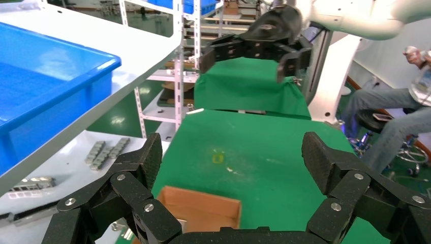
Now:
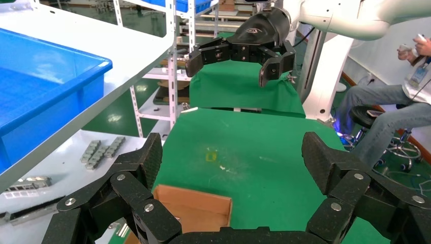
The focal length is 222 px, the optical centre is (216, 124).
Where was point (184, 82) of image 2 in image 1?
[189, 84]
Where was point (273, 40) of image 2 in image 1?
[288, 37]
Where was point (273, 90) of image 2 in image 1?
[279, 92]
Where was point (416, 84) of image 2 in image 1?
[424, 88]
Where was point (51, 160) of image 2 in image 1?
[55, 160]
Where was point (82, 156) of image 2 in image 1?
[86, 157]
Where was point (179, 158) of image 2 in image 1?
[185, 160]
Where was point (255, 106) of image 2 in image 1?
[260, 108]
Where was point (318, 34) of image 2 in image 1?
[324, 37]
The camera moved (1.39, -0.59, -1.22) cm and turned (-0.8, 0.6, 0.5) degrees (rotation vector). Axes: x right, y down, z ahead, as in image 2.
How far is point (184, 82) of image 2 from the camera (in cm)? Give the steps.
Same point in image 1: (189, 84)
Lens distortion: small
Without the rotation = (189, 84) rotated by (0.8, -0.6, -0.5) degrees = (186, 81)
Shift in x = 186 - 184 = 2 px, too small to triangulate
Depth ≈ 178.9 cm
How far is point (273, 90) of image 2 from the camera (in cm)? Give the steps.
Same point in image 1: (279, 92)
Lens distortion: small
Without the rotation = (279, 92) rotated by (0.8, -0.6, -0.5) degrees = (276, 88)
Shift in x = 276 - 273 = 3 px, too small to triangulate
Depth ≈ 139.3 cm
